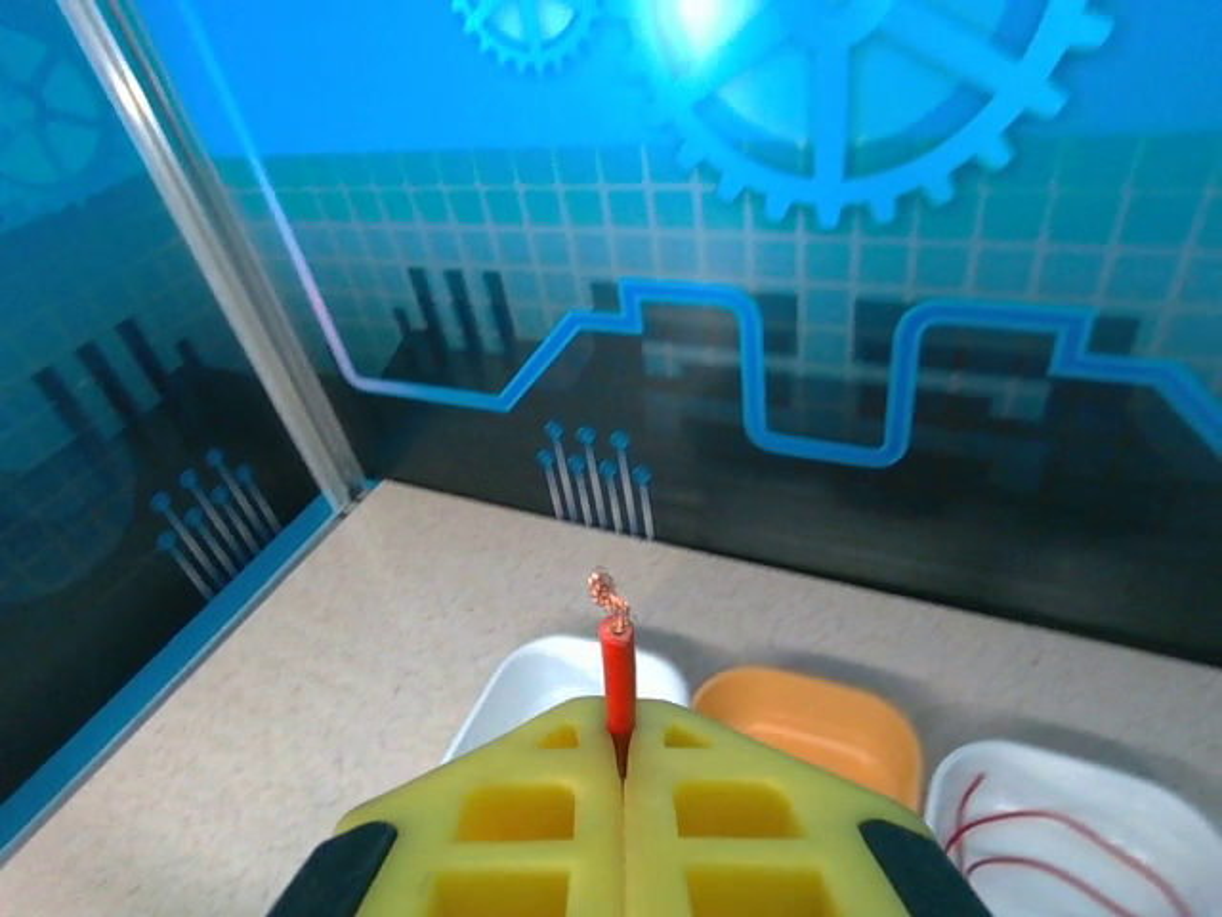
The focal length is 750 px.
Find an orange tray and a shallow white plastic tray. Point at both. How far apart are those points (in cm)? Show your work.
Orange tray: at (837, 726), depth ≈ 56.3 cm
Shallow white plastic tray: at (1138, 845), depth ≈ 48.0 cm
Offset in the image plane ≈ 17.9 cm
Depth offset = 56.3 - 48.0 = 8.3 cm
Total distance = √(offset in the image plane² + depth offset²) = √(17.9² + 8.3²) = 19.7 cm
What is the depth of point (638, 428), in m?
0.702
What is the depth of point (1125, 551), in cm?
56.1
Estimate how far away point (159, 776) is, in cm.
65.6
